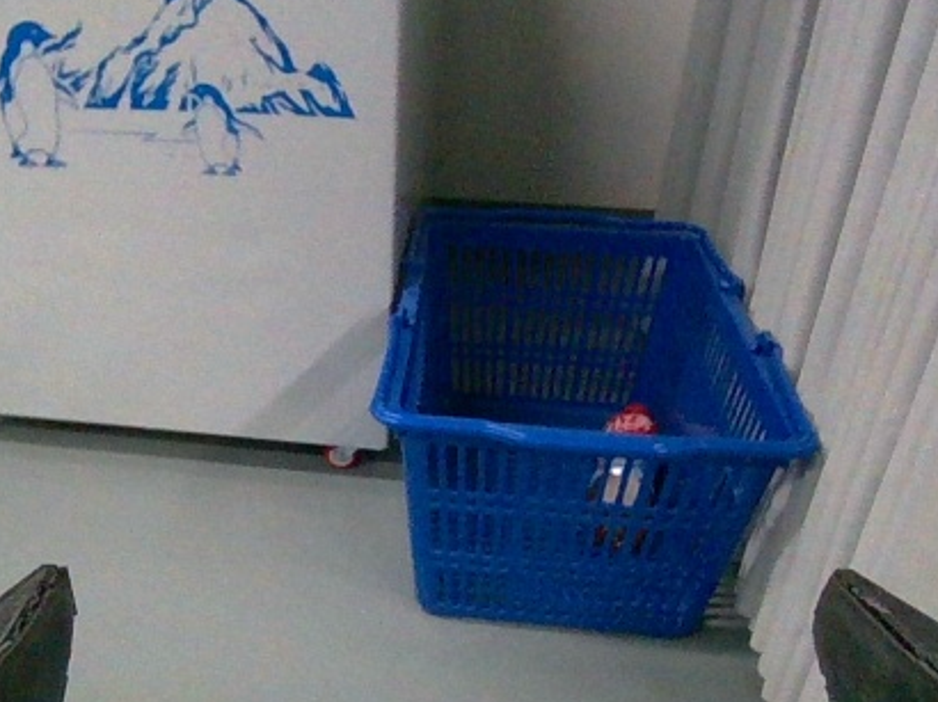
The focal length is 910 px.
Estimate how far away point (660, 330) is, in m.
1.02
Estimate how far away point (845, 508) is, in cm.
61.7
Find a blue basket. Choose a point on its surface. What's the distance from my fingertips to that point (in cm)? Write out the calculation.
Where the fingertips would meet: pixel (433, 602), depth ~ 10.0 cm
Blue basket: pixel (541, 318), depth ~ 105.3 cm
Forward = object depth - fingertip depth = 105.3 - 10.0 = 95.3 cm
Right of the fingertips ~ 19.8 cm
Down from the fingertips ~ -11.3 cm
Distance = sqrt(forward**2 + right**2 + down**2) = sqrt(95.3**2 + 19.8**2 + (-11.3)**2) = 98.0 cm
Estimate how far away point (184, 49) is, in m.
0.77
